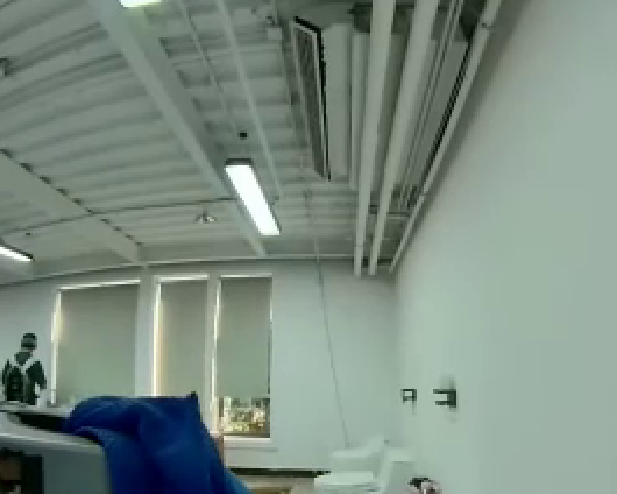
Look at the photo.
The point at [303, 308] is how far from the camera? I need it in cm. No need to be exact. About 422 cm from the camera.
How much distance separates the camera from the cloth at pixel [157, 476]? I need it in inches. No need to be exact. About 6 in from the camera.
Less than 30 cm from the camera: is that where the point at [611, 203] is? No
